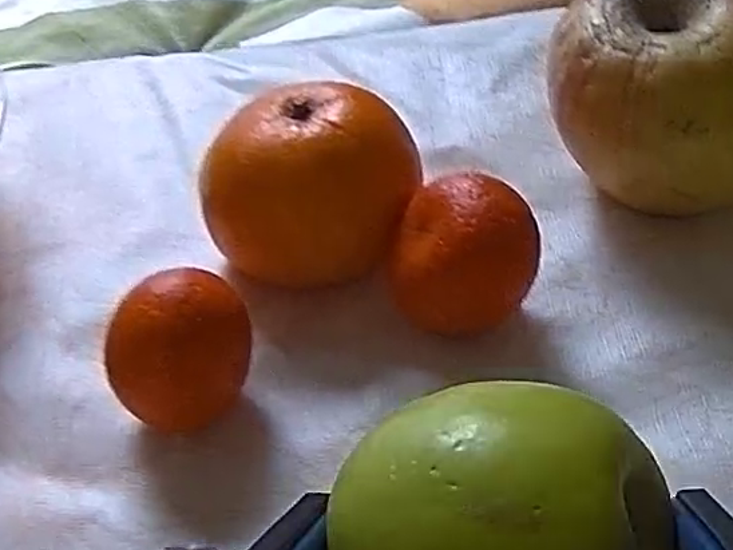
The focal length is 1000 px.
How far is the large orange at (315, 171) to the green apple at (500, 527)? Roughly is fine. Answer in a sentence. Measured point to point, the large orange at (315, 171) and the green apple at (500, 527) are 14 cm apart.
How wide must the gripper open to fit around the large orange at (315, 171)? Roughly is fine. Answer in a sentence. The large orange at (315, 171) is approximately 5 cm in width.
